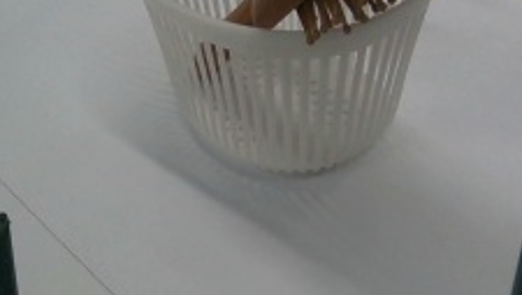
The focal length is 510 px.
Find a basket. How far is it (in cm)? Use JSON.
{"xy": [288, 103], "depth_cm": 21.2}
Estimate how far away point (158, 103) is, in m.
0.31
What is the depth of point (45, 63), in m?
0.35
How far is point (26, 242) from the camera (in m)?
0.27
